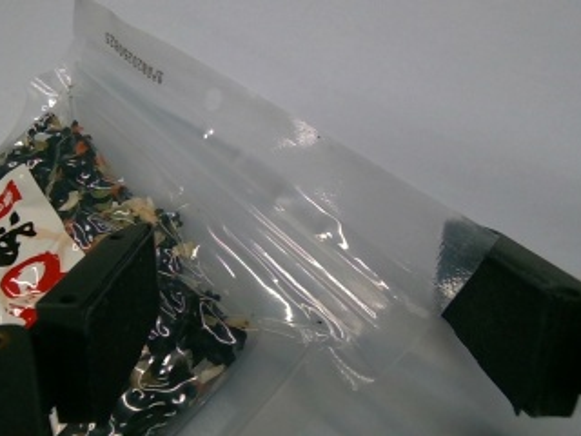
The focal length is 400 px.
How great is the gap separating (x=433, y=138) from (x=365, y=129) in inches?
0.93

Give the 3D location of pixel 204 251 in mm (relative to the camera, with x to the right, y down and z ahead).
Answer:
(-25, 10, 112)

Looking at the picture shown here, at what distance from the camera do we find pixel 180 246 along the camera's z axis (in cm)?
11.1

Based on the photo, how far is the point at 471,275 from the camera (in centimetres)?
8.2

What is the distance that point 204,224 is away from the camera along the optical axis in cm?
11.8

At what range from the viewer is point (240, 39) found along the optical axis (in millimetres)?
189

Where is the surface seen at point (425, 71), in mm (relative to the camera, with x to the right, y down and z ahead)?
(52, -56, 155)

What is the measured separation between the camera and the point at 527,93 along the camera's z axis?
141mm

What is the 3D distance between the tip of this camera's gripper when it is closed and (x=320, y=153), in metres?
0.045

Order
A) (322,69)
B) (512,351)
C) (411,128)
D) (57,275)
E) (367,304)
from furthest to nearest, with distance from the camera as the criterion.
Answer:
(322,69)
(411,128)
(57,275)
(367,304)
(512,351)

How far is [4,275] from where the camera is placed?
12.3 cm

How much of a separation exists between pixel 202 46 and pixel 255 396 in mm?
162

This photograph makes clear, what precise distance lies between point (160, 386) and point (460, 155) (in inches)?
4.58

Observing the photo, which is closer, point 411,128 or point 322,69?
point 411,128

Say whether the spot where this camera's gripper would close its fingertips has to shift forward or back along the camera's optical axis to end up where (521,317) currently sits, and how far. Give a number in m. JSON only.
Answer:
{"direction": "back", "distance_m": 0.044}

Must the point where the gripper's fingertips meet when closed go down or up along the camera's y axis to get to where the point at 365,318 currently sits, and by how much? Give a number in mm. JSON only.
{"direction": "down", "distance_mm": 19}

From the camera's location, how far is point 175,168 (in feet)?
0.479

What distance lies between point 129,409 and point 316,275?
59 millimetres

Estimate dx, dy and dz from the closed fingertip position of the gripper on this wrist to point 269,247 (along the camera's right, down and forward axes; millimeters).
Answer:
(-7, 2, -3)

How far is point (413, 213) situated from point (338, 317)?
0.156 ft

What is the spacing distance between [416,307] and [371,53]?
112mm

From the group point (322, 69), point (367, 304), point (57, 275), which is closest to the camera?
point (367, 304)

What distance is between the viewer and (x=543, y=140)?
0.431ft

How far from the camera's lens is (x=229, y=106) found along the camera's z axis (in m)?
0.165

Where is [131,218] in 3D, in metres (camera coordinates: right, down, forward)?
(-0.049, 0.000, 0.119)

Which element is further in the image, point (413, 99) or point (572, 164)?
point (413, 99)

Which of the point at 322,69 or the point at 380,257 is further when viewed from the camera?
the point at 322,69
